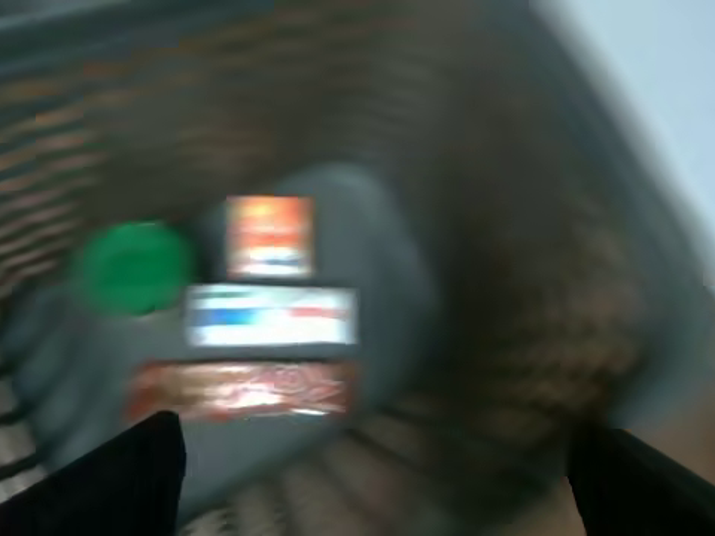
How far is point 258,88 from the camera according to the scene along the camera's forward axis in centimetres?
33.5

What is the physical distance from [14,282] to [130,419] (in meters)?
0.141

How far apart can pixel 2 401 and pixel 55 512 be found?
39.0 cm

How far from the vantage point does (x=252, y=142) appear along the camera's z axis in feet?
1.278

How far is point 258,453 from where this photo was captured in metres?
0.403

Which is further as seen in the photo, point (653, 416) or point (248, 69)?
point (248, 69)

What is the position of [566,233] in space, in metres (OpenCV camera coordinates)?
(0.131, -0.022, 0.299)

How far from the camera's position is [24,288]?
398mm

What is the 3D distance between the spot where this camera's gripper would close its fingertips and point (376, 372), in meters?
0.351

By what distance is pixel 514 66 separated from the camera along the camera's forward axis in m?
0.299

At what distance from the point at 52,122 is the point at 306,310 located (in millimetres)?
240

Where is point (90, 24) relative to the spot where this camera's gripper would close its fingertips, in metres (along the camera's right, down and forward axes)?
(-0.129, -0.150, 0.137)

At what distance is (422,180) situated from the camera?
42.1 centimetres

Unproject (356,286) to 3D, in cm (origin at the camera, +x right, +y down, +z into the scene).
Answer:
(0.0, 1.8, 46.1)

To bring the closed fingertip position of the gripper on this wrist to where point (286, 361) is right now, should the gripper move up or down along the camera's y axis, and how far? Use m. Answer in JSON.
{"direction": "down", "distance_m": 0.048}

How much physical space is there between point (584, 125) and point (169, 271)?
332 mm

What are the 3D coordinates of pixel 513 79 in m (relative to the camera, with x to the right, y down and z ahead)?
(0.099, -0.120, 0.303)

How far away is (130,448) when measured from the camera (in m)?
0.078

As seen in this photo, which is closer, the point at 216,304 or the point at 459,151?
the point at 459,151

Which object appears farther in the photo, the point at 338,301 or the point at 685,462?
the point at 685,462

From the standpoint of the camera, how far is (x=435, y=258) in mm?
433

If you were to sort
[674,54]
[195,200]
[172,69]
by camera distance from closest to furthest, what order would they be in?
[172,69] < [195,200] < [674,54]

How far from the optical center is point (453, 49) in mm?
327

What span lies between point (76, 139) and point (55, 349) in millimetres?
189

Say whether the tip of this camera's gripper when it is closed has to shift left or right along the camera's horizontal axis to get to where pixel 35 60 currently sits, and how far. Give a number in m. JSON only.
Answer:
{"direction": "left", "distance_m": 0.156}

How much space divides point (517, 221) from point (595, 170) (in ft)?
0.203

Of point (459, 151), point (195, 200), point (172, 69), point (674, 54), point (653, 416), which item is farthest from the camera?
point (674, 54)
